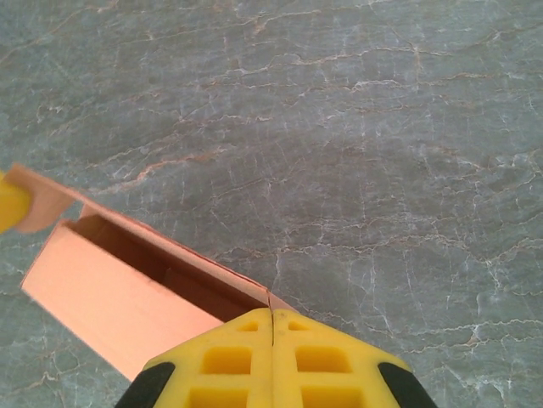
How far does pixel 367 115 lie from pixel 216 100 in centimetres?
14.9

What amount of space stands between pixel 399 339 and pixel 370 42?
267 mm

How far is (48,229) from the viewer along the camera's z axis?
31.6 centimetres

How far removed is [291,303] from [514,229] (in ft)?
0.536

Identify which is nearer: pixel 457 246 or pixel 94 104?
pixel 457 246

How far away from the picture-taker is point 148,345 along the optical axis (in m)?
0.139

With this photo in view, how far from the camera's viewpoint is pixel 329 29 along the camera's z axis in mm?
339

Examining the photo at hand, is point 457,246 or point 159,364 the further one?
point 457,246

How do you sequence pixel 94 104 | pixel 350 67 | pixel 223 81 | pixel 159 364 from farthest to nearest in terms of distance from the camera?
pixel 94 104, pixel 223 81, pixel 350 67, pixel 159 364

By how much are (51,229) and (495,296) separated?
372mm

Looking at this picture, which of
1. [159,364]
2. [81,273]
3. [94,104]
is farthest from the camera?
[94,104]

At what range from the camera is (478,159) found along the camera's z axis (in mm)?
252

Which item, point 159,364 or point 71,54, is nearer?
point 159,364

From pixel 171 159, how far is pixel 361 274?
20.2 centimetres

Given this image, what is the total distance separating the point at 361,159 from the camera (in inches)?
10.77

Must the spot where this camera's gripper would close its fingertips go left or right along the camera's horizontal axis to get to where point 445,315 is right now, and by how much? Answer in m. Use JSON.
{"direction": "right", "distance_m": 0.111}

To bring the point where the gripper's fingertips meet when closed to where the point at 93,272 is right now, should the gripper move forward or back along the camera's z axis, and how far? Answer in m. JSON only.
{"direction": "forward", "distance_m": 0.068}

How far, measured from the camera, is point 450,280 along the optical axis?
0.223 metres

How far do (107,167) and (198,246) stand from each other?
0.140 metres

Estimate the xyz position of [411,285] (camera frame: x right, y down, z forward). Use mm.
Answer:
(94, 58, 227)

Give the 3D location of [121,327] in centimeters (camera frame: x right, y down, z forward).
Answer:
(-6.8, 5.6, 14.6)

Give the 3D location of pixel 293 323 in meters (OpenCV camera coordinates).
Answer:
(0.004, 0.030, 0.082)

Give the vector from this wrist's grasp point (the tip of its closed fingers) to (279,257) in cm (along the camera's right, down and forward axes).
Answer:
(0.3, 0.8, 16.3)

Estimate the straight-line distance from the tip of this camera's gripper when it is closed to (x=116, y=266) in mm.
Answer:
99

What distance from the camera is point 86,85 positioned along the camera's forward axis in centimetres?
39.0

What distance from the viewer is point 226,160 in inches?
11.92

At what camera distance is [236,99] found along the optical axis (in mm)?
330
